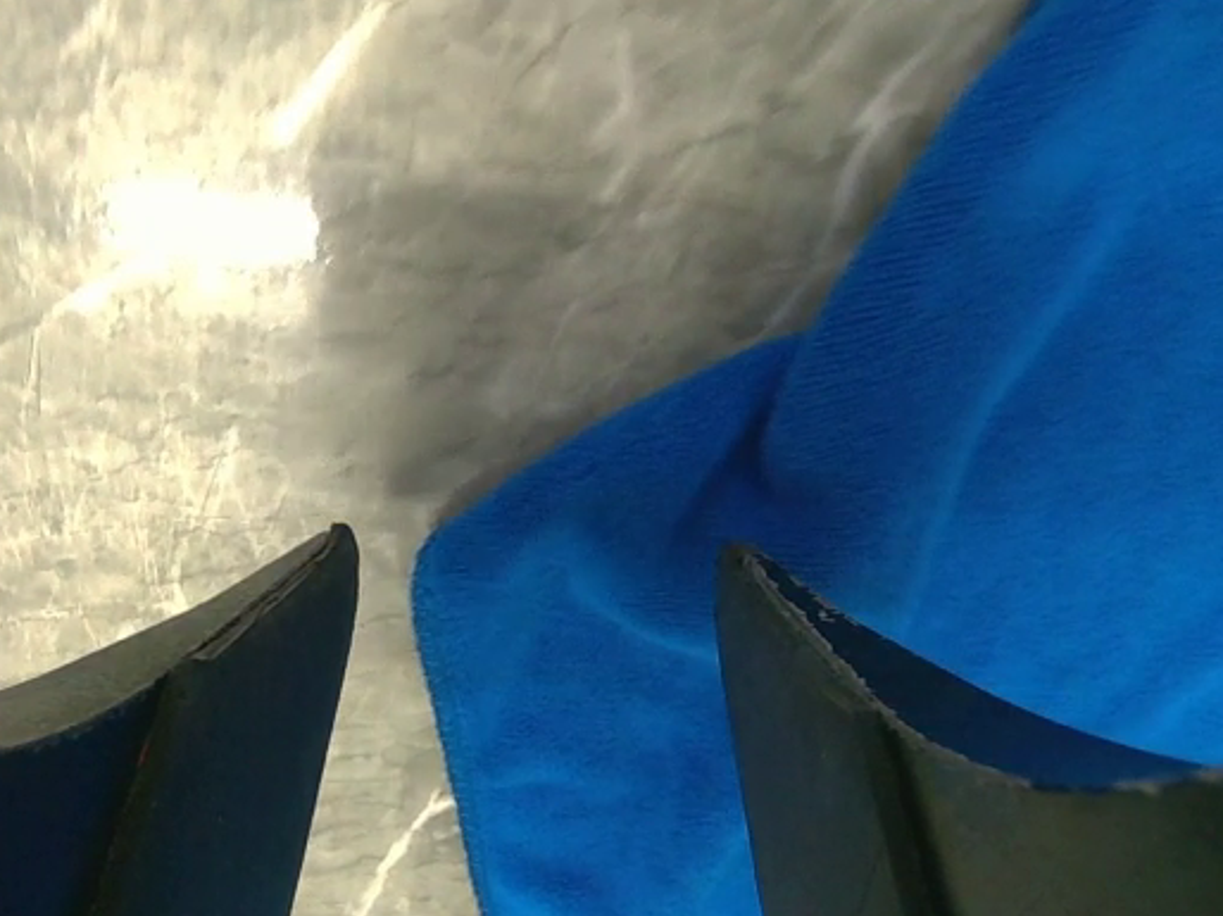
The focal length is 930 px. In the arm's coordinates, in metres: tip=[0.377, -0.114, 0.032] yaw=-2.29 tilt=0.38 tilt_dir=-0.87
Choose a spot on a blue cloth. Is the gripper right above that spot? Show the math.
Blue cloth: at (1040, 446)
Spot straight below the gripper: (531, 507)
Offset right in the picture ≈ 0.089 m
Offset up in the picture ≈ 0.011 m
Picture right, in the arm's axes = (cos(yaw), sin(yaw)) = (cos(-2.29), sin(-2.29)) = (-0.659, -0.752)
Picture up, in the arm's axes = (-sin(yaw), cos(yaw)) = (0.752, -0.659)
Move = offset right * picture right + offset up * picture up = 0.089 * (-0.659, -0.752) + 0.011 * (0.752, -0.659) = (-0.050, -0.074) m
Goal = tip + move = (0.377, -0.114) + (-0.050, -0.074) = (0.327, -0.188) m
Length of the move = sqrt((-0.050)^2 + (-0.074)^2) = 0.089 m
Lined up (within 0.02 m)? 0.089 >= 0.02, so no
